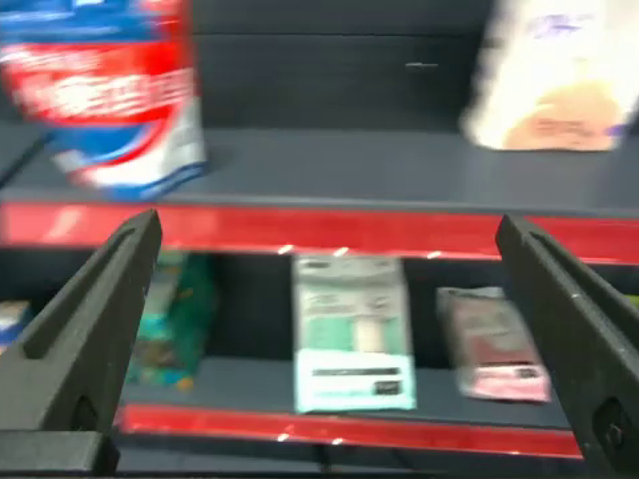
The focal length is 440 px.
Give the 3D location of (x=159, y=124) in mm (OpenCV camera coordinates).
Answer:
(-137, -97, 366)

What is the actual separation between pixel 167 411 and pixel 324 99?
0.551 m

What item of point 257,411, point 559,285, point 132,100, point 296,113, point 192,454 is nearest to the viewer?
point 559,285

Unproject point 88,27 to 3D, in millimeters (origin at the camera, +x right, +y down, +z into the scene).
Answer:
(-174, -160, 321)

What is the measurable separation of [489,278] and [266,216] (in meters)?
0.568

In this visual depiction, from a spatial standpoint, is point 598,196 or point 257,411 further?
point 257,411

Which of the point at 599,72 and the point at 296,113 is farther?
the point at 296,113

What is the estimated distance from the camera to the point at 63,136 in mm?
373

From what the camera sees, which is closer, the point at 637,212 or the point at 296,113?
the point at 637,212

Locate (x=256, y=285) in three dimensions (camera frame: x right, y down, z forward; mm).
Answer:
(-127, 94, 861)

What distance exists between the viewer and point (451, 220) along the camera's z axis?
1.265 feet

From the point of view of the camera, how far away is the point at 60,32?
323 mm

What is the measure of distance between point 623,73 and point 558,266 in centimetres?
39.9

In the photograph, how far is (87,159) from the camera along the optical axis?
0.381m

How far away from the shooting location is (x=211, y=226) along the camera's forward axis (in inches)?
15.86

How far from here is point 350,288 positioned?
72.6 centimetres

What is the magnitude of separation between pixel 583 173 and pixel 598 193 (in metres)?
0.034

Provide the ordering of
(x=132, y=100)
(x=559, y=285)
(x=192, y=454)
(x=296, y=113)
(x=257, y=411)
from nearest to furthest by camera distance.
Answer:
(x=559, y=285) < (x=132, y=100) < (x=296, y=113) < (x=257, y=411) < (x=192, y=454)

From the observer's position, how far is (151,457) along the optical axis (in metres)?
1.030

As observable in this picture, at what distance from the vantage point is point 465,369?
71.2 centimetres

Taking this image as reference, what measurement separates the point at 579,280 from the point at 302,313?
0.618m

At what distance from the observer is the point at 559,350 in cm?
10.0

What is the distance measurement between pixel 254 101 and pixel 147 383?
505 millimetres
